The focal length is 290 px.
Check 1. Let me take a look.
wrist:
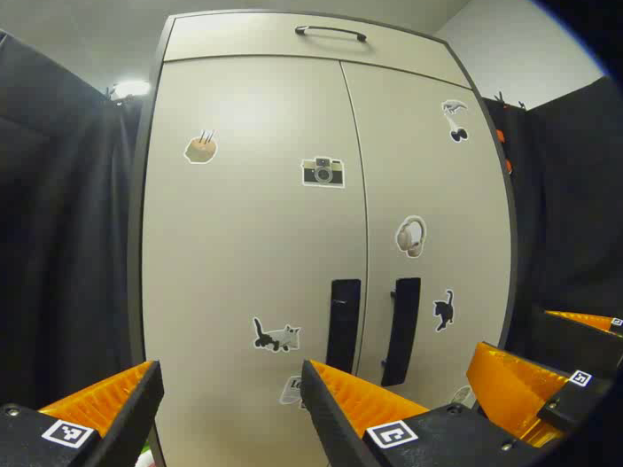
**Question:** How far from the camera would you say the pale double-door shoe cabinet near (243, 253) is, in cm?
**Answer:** 28.4cm

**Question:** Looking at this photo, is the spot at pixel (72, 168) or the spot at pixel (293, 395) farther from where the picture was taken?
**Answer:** the spot at pixel (72, 168)

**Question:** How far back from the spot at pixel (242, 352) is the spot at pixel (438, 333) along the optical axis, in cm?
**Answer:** 6.4cm

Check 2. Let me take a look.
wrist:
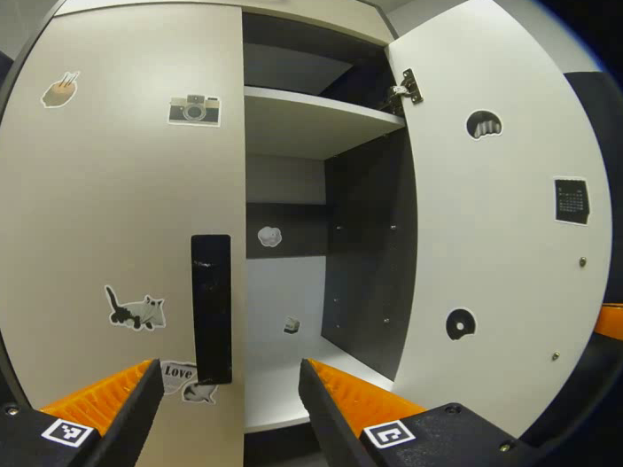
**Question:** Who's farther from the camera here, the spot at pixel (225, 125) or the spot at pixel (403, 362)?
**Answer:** the spot at pixel (403, 362)

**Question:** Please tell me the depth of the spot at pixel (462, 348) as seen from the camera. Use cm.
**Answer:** 27.8cm

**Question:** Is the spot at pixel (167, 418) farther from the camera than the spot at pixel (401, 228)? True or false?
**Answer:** false

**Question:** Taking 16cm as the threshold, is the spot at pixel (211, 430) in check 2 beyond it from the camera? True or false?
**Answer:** true

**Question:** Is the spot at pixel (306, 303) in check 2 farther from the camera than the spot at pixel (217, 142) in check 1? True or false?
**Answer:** true

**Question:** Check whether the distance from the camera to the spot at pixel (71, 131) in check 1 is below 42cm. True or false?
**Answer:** false

